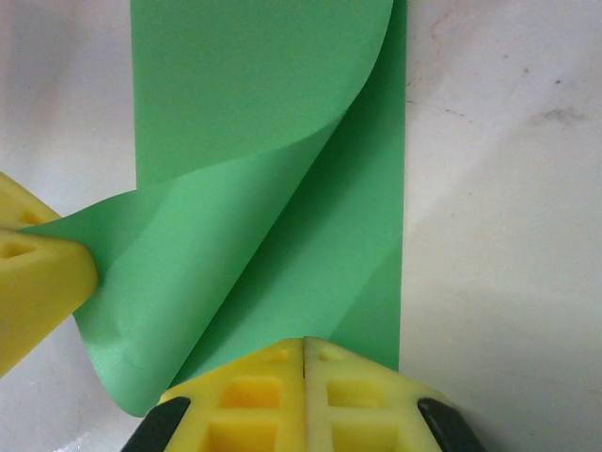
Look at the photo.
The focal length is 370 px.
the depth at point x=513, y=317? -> Approx. 0.069m
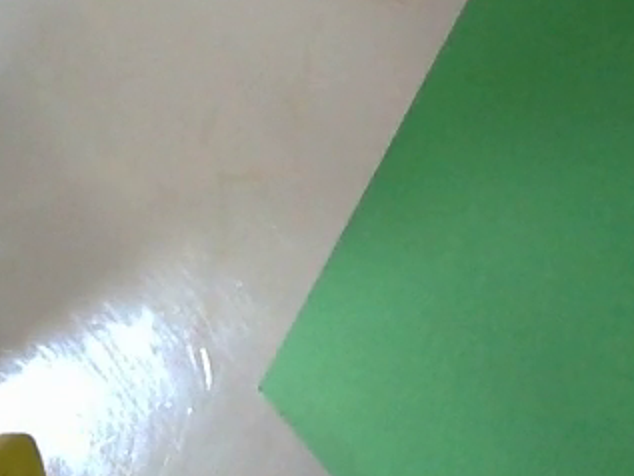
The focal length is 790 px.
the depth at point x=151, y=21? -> Approx. 0.188m
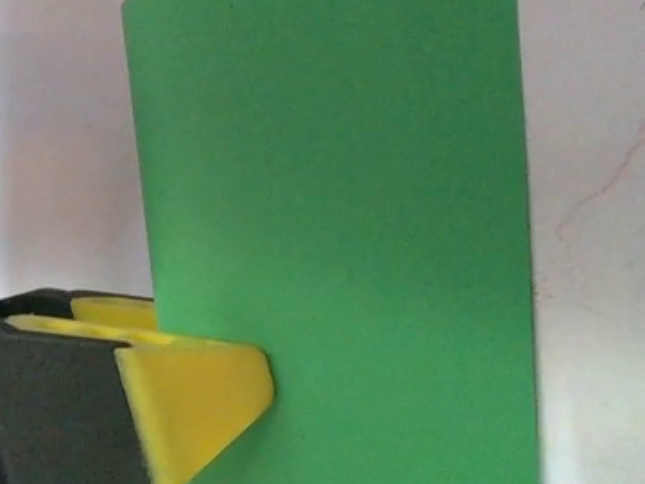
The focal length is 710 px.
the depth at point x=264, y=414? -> Approx. 0.179m
